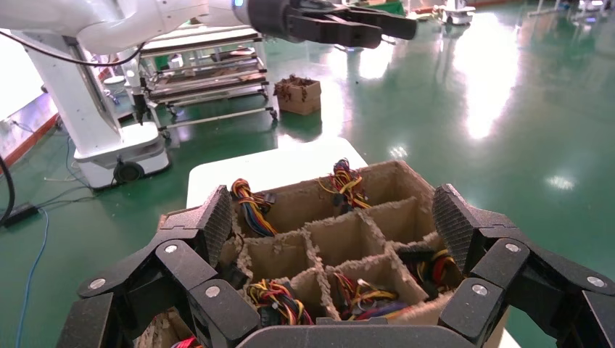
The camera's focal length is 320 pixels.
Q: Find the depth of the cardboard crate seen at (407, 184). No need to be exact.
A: That's 21 in.
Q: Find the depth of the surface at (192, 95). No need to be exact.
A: That's 125 in.
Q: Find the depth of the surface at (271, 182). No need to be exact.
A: That's 41 in.
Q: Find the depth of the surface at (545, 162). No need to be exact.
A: That's 93 in.
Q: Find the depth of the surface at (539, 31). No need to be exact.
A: That's 217 in.
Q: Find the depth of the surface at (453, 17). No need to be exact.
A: That's 278 in.
